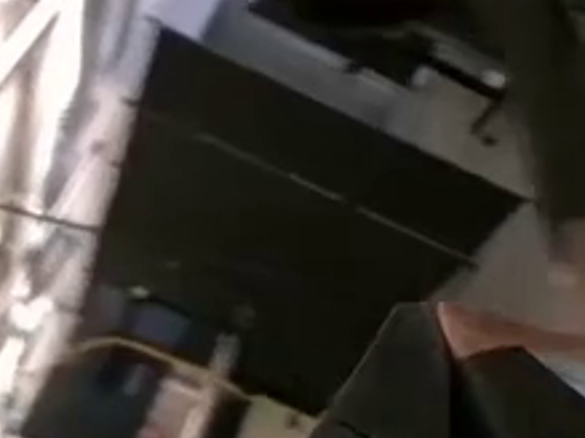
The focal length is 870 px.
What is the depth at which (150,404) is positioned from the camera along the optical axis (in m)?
2.766

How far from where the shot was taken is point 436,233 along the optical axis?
3844 millimetres

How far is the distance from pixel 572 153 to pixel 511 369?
9.1 centimetres

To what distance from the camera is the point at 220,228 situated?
3979 millimetres

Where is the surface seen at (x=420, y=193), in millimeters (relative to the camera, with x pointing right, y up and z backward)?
(568, 112, -3743)

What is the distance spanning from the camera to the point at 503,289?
3586mm

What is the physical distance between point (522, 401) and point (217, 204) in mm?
3857

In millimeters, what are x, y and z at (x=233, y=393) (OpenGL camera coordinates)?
(-183, -574, -2906)

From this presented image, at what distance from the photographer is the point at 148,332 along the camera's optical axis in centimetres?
281.9

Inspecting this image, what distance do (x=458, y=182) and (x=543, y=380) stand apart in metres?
3.676

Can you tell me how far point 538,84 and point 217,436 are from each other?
279.8 centimetres

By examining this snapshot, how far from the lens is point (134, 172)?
3.938m

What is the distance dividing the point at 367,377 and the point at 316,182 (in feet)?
12.154

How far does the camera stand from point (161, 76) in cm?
365.3

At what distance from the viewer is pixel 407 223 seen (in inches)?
150.73

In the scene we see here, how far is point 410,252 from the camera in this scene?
12.856 feet

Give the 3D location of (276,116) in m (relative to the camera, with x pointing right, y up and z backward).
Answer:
(-0.056, 0.431, -3.638)
